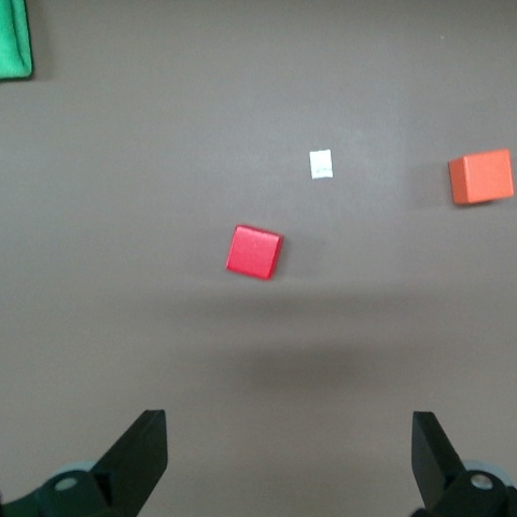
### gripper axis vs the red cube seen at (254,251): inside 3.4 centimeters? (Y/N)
N

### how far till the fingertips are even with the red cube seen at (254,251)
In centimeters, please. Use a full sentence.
Looking down the gripper's axis, the fingertips are behind the red cube seen at (254,251) by 28.4 centimeters.

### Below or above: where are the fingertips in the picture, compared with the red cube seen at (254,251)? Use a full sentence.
The fingertips appear below the red cube seen at (254,251) in the picture.

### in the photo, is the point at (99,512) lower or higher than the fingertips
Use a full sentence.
In the photo, the point at (99,512) appears lower than the fingertips.

